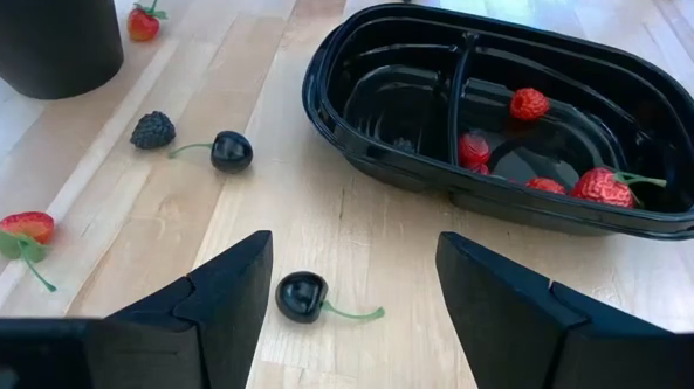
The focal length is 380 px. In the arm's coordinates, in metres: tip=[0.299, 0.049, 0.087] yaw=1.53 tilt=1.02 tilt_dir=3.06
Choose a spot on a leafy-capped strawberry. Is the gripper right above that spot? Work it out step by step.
Leafy-capped strawberry: pixel (26, 226)
Where the gripper would land: (331, 343)
Offset right in the image ≈ -0.157 m
Offset up in the image ≈ 0.049 m
Image right, in the arm's axes = (cos(yaw), sin(yaw)) = (cos(1.53), sin(1.53)) = (0.041, 0.999)
Image up, in the arm's axes = (-sin(yaw), cos(yaw)) = (-0.999, 0.041)
Move = offset right × image right + offset up × image up = -0.157 × (0.041, 0.999) + 0.049 × (-0.999, 0.041) = (-0.055, -0.155) m
New position = tip + move = (0.299, 0.049) + (-0.055, -0.155) = (0.244, -0.106) m
Distance to move = √((-0.055)² + (-0.155)²) = 0.164 m
Lined up (within 0.02 m)? 0.164 ≥ 0.02, so no
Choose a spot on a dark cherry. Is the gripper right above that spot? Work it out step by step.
Dark cherry: pixel (299, 296)
Where the gripper would land: (331, 343)
Offset right in the image ≈ -0.017 m
Offset up in the image ≈ 0.016 m
Image right, in the arm's axes = (cos(yaw), sin(yaw)) = (cos(1.53), sin(1.53)) = (0.041, 0.999)
Image up, in the arm's axes = (-sin(yaw), cos(yaw)) = (-0.999, 0.041)
Move = offset right × image right + offset up × image up = -0.017 × (0.041, 0.999) + 0.016 × (-0.999, 0.041) = (-0.017, -0.016) m
New position = tip + move = (0.299, 0.049) + (-0.017, -0.016) = (0.282, 0.033) m
Distance to move = √((-0.017)² + (-0.016)²) = 0.023 m
Lined up (within 0.02 m)? 0.023 ≥ 0.02, so no
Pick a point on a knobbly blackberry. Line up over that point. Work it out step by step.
Knobbly blackberry: pixel (152, 130)
Where the gripper would land: (331, 343)
Offset right in the image ≈ -0.113 m
Offset up in the image ≈ 0.120 m
Image right, in the arm's axes = (cos(yaw), sin(yaw)) = (cos(1.53), sin(1.53)) = (0.041, 0.999)
Image up, in the arm's axes = (-sin(yaw), cos(yaw)) = (-0.999, 0.041)
Move = offset right × image right + offset up × image up = -0.113 × (0.041, 0.999) + 0.120 × (-0.999, 0.041) = (-0.125, -0.108) m
New position = tip + move = (0.299, 0.049) + (-0.125, -0.108) = (0.174, -0.059) m
Distance to move = √((-0.125)² + (-0.108)²) = 0.165 m
Lined up before moving (within 0.02 m)? 0.165 ≥ 0.02, so no
